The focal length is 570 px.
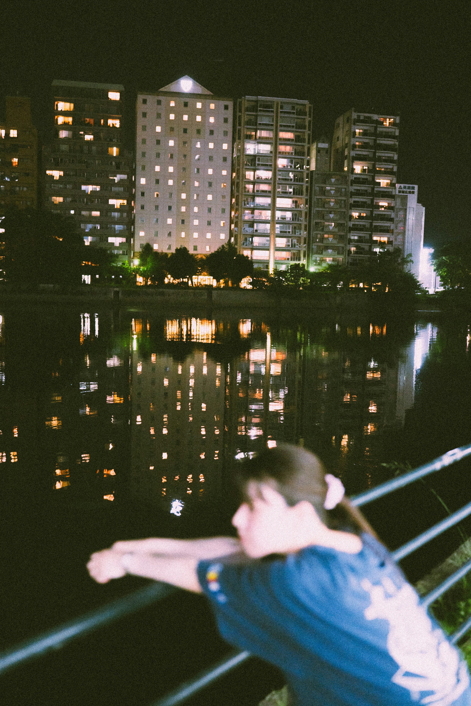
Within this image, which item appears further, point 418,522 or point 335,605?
point 418,522

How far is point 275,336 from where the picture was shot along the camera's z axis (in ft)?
120

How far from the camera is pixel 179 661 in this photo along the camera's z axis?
4863 mm

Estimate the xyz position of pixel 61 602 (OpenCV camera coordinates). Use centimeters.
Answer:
(-170, 244, 557)

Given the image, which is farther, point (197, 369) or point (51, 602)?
point (197, 369)

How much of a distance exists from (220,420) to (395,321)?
49414 millimetres

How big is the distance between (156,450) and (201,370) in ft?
31.2

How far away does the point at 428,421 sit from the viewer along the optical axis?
1412 cm

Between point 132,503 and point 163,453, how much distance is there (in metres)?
2.51

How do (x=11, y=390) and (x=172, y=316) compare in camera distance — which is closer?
(x=11, y=390)

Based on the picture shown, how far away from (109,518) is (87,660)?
9.77ft

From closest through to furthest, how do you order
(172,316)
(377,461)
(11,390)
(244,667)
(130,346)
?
(244,667)
(377,461)
(11,390)
(130,346)
(172,316)

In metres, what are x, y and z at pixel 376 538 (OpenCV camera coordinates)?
(0.38, 0.50, 1.53)

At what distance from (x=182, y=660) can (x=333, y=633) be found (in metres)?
4.09

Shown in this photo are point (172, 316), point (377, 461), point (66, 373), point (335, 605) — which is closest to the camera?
point (335, 605)

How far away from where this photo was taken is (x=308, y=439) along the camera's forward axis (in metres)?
12.2

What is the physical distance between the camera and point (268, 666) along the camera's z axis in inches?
200

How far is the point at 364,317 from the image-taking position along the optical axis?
66125 mm

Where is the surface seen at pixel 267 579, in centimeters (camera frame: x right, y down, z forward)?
(7, 54, 135)

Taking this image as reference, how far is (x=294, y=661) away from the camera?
1.44 meters

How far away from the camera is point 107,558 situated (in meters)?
1.45

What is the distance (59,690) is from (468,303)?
2947 inches

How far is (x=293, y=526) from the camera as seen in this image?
54.1 inches
